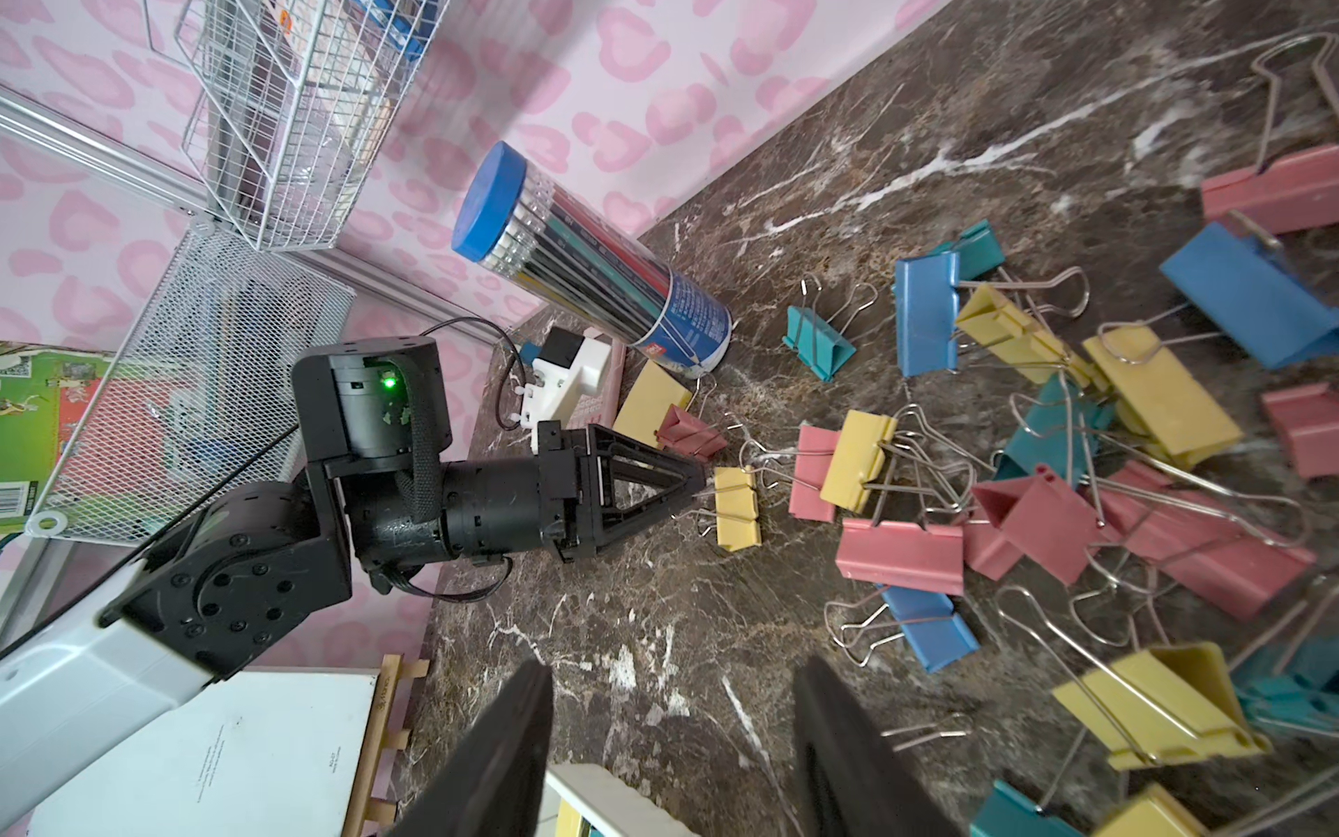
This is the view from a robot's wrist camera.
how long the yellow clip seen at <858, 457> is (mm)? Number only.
50
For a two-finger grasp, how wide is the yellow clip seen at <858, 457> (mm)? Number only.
26
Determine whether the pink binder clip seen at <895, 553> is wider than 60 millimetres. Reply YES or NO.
NO.
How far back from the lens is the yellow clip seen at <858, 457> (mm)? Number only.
257
